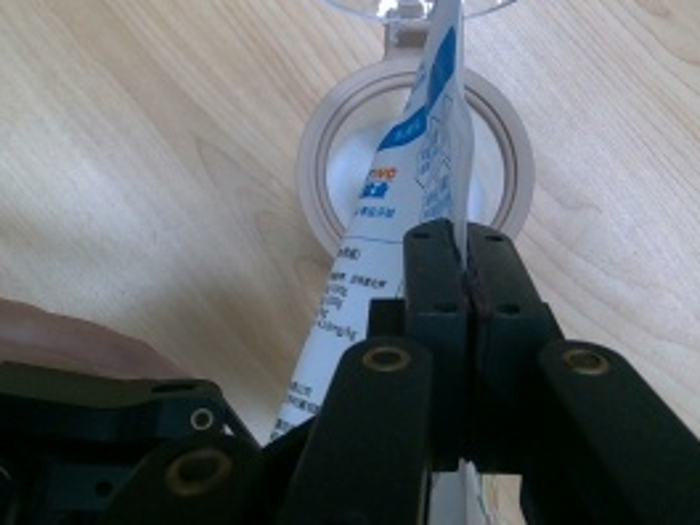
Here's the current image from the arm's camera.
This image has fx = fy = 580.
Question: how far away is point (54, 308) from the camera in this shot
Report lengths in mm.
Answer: around 290 mm

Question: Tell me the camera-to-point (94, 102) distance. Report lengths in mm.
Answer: around 290 mm

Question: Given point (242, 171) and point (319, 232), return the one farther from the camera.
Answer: point (242, 171)

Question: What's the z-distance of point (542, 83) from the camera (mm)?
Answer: around 280 mm

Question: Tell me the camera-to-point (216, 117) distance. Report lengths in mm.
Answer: around 287 mm

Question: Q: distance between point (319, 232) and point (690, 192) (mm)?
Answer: around 203 mm

